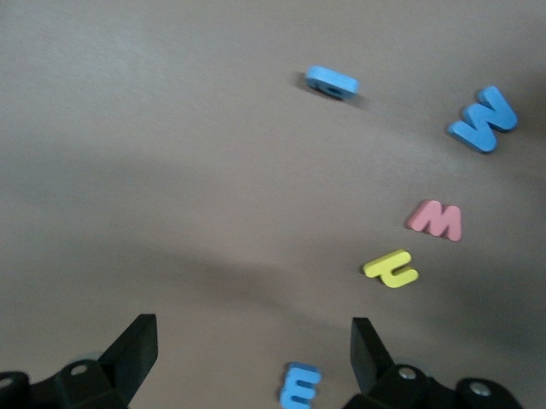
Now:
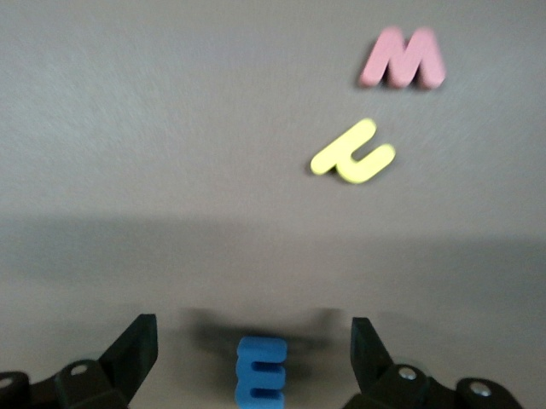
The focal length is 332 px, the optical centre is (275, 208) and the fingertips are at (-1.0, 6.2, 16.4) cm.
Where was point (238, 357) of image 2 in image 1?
[289, 376]
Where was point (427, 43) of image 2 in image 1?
[455, 216]
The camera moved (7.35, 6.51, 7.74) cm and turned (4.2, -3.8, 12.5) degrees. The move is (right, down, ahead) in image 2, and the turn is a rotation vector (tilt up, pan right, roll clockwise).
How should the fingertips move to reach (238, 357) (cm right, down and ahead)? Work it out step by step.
In image 1: (289, 376)
Lens distortion: small
Without the rotation = (289, 376) rotated by (-4.2, 3.8, -12.5) degrees = (353, 399)
Disparity in x = 353 - 238 = 115 px
Pixels from centre = 353 - 275 = 78 px
Depth = (focal length × move right - pixels from centre × move ahead) / disparity = (332 × 7.35 - 78 × 7.74) / 115 = (2440.2 - 603.72) / 115 = 1836.48 / 115 = 16.0 cm
Right of the camera = (x - centre x) × depth / focal length = (238 - 275) × 16.0 / 332 = -1.8 cm
Down from the camera = (y - centre y) × depth / focal length = (357 - 208) × 16.0 / 332 = 7.2 cm
From the fingertips = (right, down, depth) - fingertips = (-1.8, 7.2, 16.0) - (-1.0, 6.2, 16.4) = (-0.8, 1.0, -0.4) cm
Would the fingertips close on that exact spot? yes
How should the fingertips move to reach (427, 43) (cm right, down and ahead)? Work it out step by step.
In image 1: (455, 216)
Lens distortion: small
Without the rotation = (455, 216) rotated by (-4.2, 3.8, -12.5) degrees = (484, 198)
Disparity in y = 198 - 43 = 155 px
Pixels from centre = 198 - 208 = -10 px
Depth = (focal length × move down - pixels from centre × move ahead) / disparity = (332 × 6.51 - (-10) × 7.74) / 155 = (2161.32 - (-77.4)) / 155 = 2238.72 / 155 = 14.4 cm
Right of the camera = (x - centre x) × depth / focal length = (427 - 275) × 14.4 / 332 = 6.6 cm
Down from the camera = (y - centre y) × depth / focal length = (43 - 208) × 14.4 / 332 = -7.2 cm
From the fingertips = (right, down, depth) - fingertips = (6.6, -7.2, 14.4) - (-1.0, 6.2, 16.4) = (7.6, -13.4, -2.0) cm
Would the fingertips close on that exact spot? no
